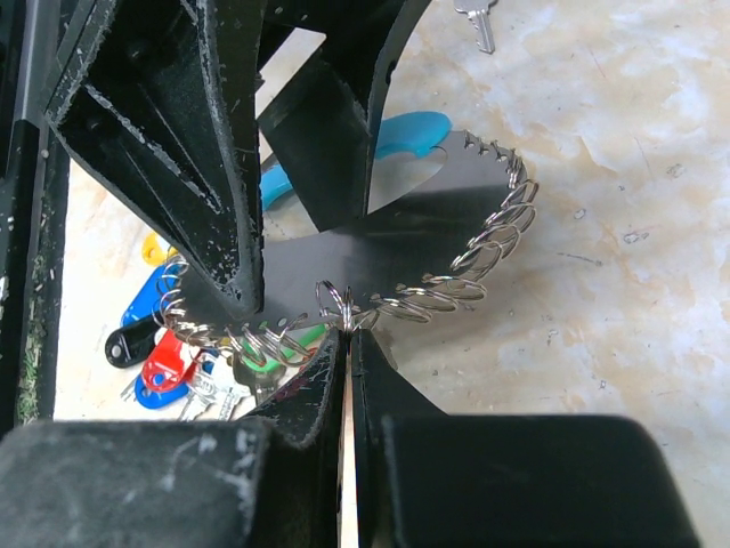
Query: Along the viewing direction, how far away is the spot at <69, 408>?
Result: 24.2 cm
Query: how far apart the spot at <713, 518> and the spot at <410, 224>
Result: 15.6 cm
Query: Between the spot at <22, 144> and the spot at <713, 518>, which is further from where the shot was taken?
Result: the spot at <22, 144>
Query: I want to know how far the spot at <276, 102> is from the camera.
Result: 19.2 cm
